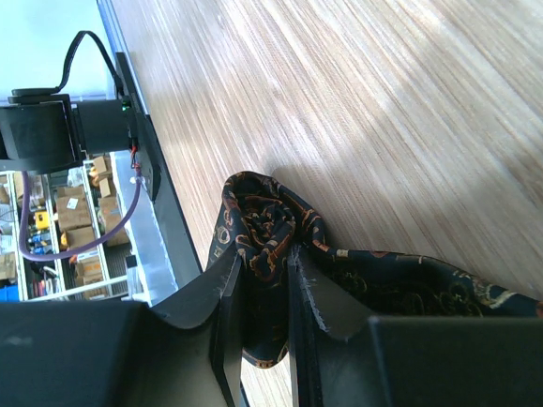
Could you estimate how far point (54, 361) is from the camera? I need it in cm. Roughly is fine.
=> 3
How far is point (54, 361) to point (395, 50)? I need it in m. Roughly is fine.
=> 0.10
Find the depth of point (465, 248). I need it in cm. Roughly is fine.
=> 9
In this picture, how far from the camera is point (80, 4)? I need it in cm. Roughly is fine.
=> 62
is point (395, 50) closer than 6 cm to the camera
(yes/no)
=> No.
